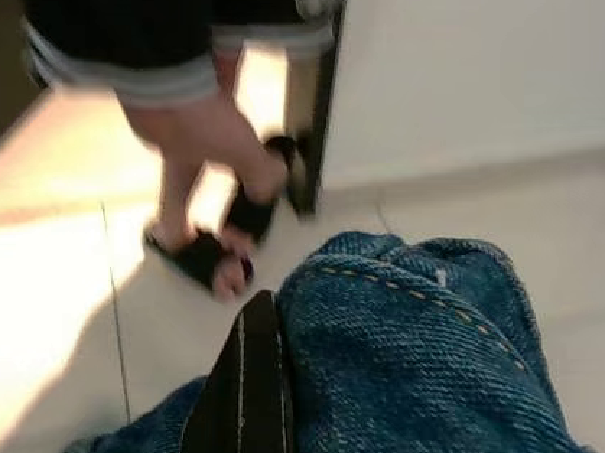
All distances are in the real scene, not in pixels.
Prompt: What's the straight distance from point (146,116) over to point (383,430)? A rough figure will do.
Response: 27 in.

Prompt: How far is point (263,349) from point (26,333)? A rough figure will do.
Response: 40 in.

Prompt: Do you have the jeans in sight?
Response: Yes.

